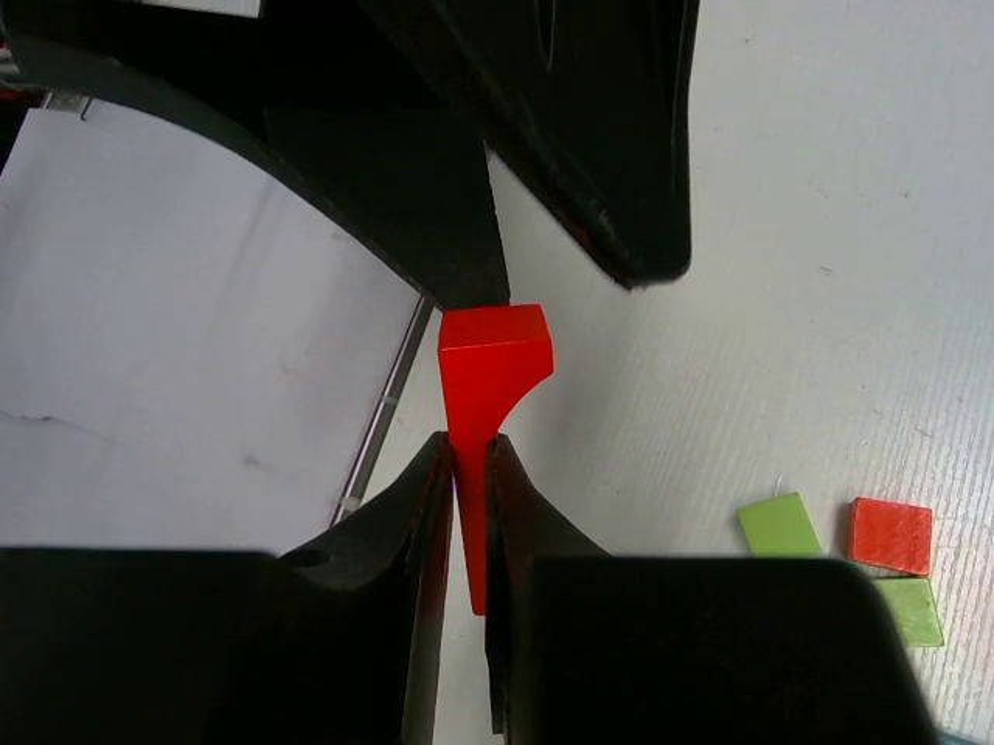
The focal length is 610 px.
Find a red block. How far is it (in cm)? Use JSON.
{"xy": [892, 534], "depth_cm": 22.6}
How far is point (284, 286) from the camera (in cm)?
42.8
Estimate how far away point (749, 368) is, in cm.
28.6
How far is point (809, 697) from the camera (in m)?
0.030
